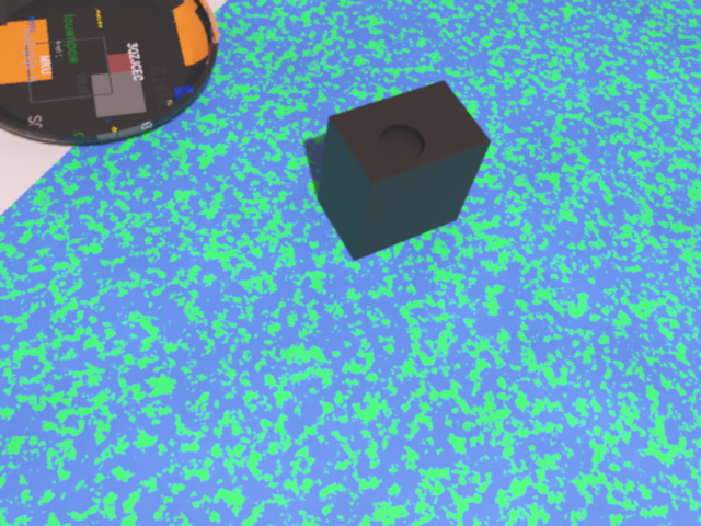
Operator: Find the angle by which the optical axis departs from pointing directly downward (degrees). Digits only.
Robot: 32
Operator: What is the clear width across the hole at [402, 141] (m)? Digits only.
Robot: 0.023
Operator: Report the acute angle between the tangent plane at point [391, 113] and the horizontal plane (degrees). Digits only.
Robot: 0
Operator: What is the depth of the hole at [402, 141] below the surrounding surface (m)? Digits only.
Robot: 0.005
